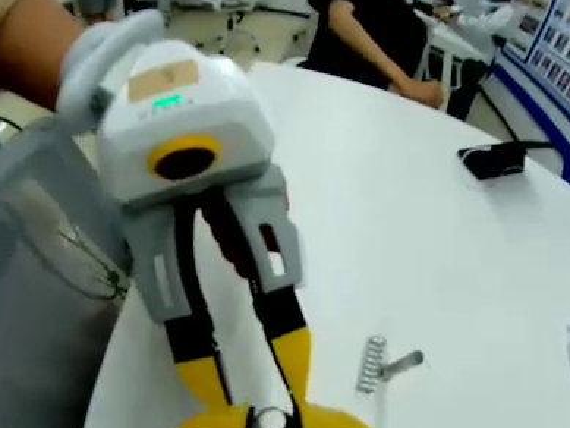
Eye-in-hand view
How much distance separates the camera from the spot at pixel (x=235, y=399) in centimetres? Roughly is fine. 20 centimetres or so.
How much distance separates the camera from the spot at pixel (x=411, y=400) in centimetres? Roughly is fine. 22 centimetres or so.
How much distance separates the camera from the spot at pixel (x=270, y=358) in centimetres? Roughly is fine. 23 centimetres or so.
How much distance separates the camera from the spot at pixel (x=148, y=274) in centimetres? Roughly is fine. 14 centimetres or so.
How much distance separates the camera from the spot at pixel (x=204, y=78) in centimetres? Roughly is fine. 9 centimetres or so.
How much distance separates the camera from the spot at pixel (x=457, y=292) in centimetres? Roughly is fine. 30 centimetres or so.
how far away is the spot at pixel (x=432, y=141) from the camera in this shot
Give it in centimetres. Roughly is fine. It's 51 centimetres away.
